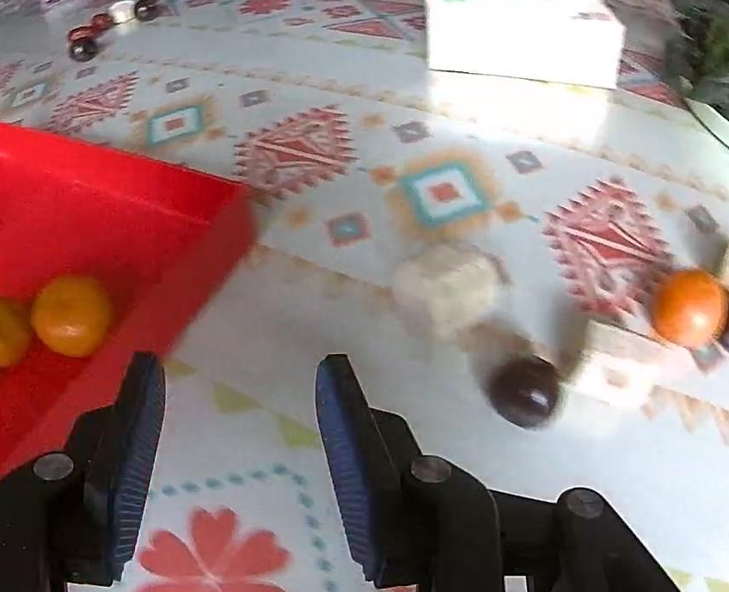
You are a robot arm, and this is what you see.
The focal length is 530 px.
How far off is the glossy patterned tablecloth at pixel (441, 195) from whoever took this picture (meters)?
0.272m
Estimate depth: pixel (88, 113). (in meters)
0.342m
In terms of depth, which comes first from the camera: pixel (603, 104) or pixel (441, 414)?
pixel (441, 414)
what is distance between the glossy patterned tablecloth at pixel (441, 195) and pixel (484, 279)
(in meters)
0.086m
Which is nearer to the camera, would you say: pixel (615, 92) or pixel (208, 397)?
pixel (208, 397)
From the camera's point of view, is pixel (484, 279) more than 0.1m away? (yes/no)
yes
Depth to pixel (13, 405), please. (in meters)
0.189m
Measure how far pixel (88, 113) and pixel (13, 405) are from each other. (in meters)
0.250m
